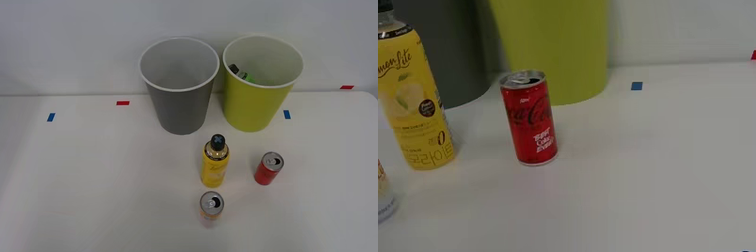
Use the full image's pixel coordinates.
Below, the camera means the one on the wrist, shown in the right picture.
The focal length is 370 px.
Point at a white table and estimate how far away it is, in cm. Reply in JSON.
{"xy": [661, 215], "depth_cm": 36.0}
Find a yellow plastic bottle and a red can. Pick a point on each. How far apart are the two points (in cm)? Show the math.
Yellow plastic bottle: at (414, 107), depth ≈ 41.3 cm
Red can: at (531, 118), depth ≈ 41.5 cm
Gap in the image plane ≈ 13.3 cm
Depth gap = 41.5 − 41.3 = 0.2 cm
Distance = √(gap in the image plane² + depth gap²) = √(13.3² + 0.2²) = 13.3 cm
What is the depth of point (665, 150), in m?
0.46
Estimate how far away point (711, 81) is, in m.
0.62
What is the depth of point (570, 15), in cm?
51.9
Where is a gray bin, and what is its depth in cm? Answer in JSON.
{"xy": [426, 28], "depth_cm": 53.3}
